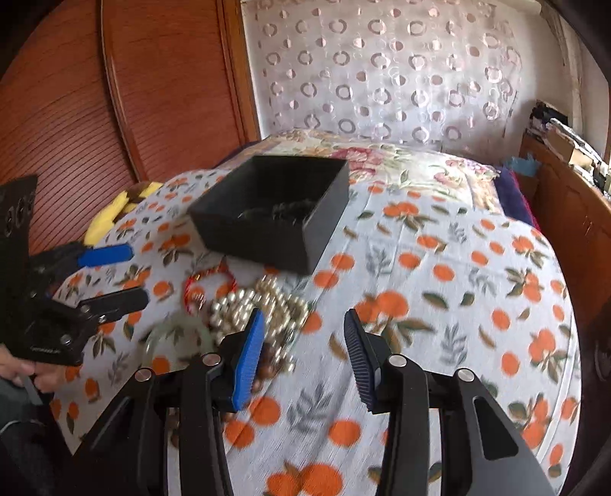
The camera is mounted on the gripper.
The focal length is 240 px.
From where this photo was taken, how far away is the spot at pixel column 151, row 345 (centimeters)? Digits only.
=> 17
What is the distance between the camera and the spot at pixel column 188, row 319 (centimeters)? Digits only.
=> 18
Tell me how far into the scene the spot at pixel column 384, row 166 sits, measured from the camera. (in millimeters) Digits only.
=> 951
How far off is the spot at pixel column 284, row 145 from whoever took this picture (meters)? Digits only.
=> 1.18
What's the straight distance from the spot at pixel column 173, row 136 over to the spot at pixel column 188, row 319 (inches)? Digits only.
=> 40
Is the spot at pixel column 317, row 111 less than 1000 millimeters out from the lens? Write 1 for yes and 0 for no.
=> 0
